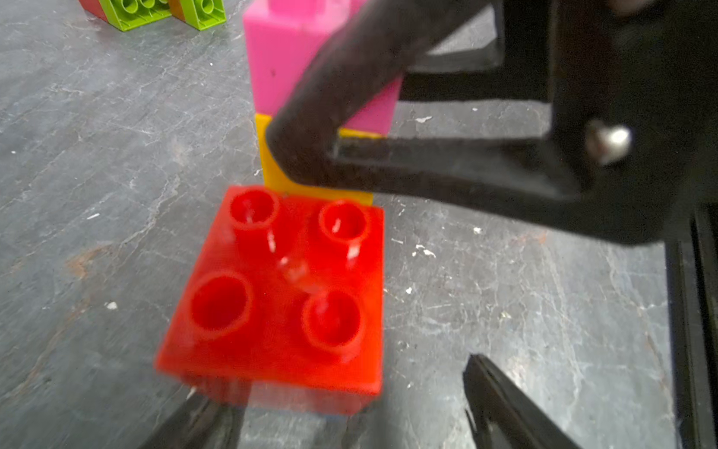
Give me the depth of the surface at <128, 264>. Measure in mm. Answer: about 142 mm
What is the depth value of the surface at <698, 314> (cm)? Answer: about 18 cm
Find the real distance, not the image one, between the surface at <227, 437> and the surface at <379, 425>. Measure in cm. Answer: about 6 cm
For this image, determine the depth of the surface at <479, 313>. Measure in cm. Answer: about 15 cm
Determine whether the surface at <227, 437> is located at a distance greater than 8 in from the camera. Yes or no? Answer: no
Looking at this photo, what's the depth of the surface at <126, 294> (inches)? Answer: about 5 in
